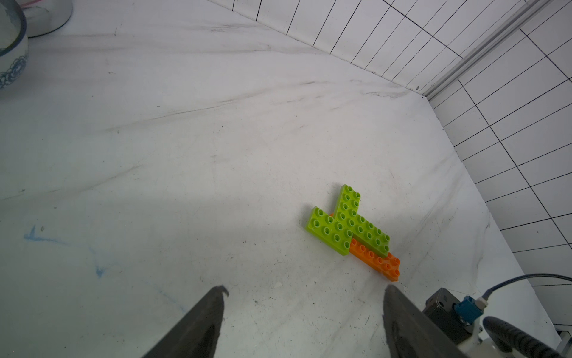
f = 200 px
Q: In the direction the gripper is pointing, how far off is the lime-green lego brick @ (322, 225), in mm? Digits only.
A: 140
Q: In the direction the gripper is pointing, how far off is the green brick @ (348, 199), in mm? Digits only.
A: 183
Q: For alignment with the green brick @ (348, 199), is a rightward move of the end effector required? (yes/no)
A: yes
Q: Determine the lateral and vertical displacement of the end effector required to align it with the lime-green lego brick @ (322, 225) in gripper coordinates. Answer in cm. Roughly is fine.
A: right: 4, down: 8
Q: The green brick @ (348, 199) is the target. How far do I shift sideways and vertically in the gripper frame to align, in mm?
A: right: 80, down: 67
